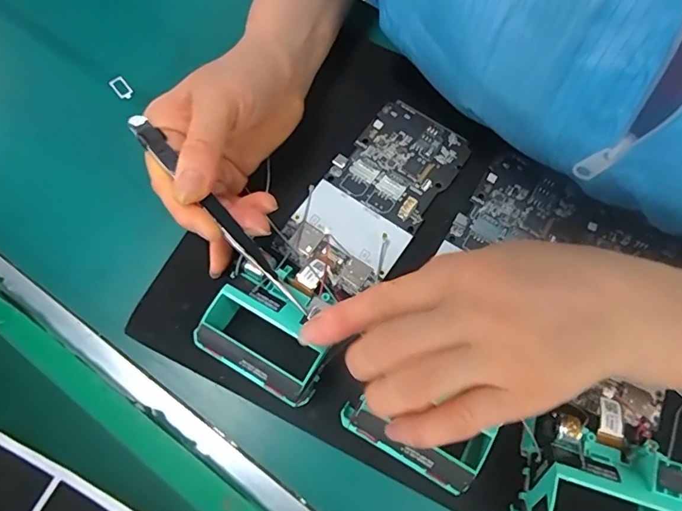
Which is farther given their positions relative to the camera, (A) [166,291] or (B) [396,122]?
(B) [396,122]

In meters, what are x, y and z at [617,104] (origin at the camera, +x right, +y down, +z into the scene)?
(0.120, -0.065, 0.197)

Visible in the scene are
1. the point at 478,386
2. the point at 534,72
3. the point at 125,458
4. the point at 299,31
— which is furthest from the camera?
the point at 299,31

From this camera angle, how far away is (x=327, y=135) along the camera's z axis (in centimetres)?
30.7

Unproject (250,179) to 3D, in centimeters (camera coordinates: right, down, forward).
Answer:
(-5.6, -4.7, 29.7)

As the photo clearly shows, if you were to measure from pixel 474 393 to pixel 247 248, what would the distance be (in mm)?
126

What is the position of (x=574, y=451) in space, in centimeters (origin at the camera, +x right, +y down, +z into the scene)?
(11.2, 9.4, 22.1)

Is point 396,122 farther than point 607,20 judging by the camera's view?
Yes

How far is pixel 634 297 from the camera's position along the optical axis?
192 mm

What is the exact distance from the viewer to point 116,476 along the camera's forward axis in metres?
0.240

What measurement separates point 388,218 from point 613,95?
135 millimetres

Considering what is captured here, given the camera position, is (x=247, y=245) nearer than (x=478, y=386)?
No

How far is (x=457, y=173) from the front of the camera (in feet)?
0.985

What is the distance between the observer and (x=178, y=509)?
0.233 metres

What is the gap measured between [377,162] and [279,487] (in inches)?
7.82

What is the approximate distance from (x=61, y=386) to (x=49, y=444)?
0.094ft

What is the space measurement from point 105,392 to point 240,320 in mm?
78

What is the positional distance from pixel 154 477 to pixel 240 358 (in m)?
0.072

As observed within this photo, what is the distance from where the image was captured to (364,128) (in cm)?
31.0

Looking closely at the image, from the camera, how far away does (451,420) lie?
0.567 ft

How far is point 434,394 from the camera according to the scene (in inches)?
6.81

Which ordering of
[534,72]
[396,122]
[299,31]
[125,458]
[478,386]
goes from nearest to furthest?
[478,386]
[534,72]
[125,458]
[299,31]
[396,122]

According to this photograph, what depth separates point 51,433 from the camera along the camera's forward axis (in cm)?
24.9
